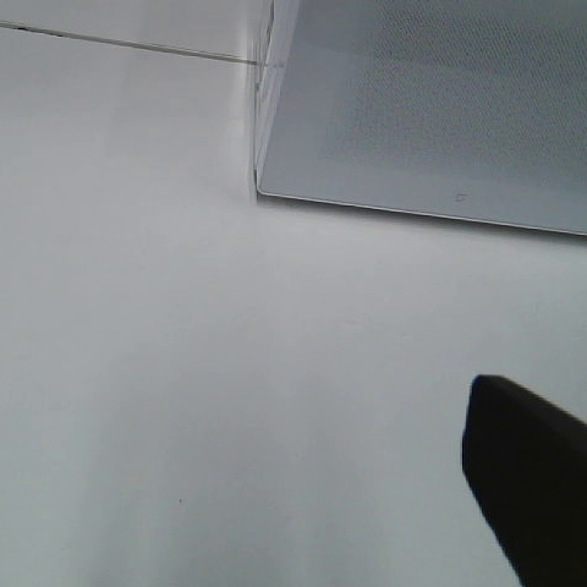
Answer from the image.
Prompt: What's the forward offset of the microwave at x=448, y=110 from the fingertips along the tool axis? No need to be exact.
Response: 34cm

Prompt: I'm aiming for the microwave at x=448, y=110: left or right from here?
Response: right

